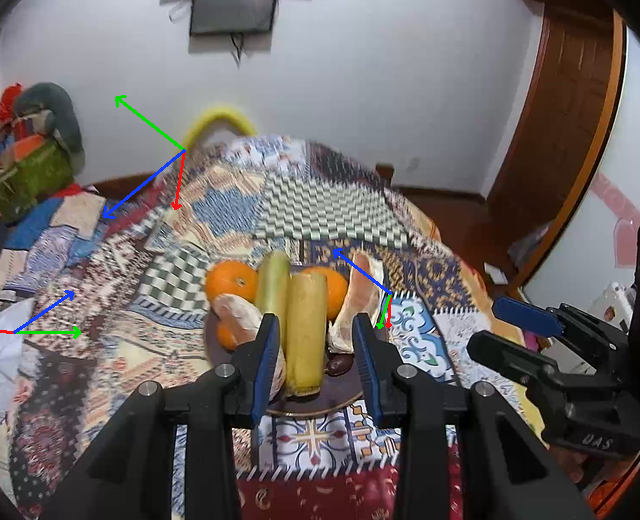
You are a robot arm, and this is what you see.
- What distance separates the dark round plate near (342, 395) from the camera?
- 8.5 inches
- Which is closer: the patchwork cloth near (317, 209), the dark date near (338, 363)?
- The dark date
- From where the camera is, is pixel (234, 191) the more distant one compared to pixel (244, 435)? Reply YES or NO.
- YES
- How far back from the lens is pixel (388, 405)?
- 2.7 inches
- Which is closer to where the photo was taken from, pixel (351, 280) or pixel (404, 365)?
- Pixel (404, 365)
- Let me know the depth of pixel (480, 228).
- 67.9 inches
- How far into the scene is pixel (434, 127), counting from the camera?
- 58.3 inches
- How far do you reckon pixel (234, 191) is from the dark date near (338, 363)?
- 14.9 inches
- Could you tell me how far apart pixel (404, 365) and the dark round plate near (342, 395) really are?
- 6.4 inches
